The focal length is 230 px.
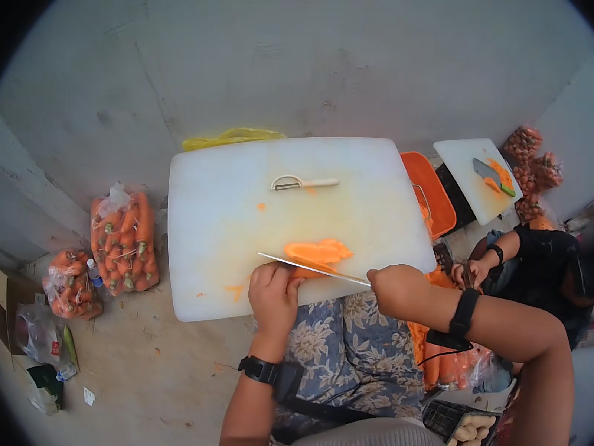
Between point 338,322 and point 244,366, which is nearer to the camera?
point 244,366

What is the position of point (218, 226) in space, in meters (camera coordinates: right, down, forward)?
(-0.149, 0.005, 0.416)

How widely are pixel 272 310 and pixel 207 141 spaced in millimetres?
527

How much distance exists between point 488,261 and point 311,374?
56.0cm

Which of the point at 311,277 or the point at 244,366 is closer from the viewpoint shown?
the point at 244,366

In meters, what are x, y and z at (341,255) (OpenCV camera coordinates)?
(0.084, 0.061, 0.420)

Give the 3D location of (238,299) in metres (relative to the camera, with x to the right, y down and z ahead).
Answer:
(-0.103, 0.132, 0.375)

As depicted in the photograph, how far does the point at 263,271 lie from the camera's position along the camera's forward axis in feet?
1.131

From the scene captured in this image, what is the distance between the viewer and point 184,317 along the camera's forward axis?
1.135 feet

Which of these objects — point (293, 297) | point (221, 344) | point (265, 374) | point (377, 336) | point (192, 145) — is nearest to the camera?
point (265, 374)

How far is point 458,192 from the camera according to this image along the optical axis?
67.1cm

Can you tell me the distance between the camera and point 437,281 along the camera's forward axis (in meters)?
0.641

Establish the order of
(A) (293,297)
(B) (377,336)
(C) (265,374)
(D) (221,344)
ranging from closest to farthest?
(C) (265,374)
(A) (293,297)
(B) (377,336)
(D) (221,344)

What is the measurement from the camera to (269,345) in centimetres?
31.1

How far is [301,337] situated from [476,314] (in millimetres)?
295

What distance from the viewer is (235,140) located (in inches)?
24.35

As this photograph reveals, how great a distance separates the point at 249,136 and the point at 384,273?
0.534 meters

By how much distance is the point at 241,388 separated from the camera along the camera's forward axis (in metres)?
0.278

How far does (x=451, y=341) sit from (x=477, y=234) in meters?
1.174

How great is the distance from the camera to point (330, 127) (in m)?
0.773

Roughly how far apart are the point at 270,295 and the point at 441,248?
648mm

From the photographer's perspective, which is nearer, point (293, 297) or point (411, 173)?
point (293, 297)

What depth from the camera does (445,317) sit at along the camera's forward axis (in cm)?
21.6
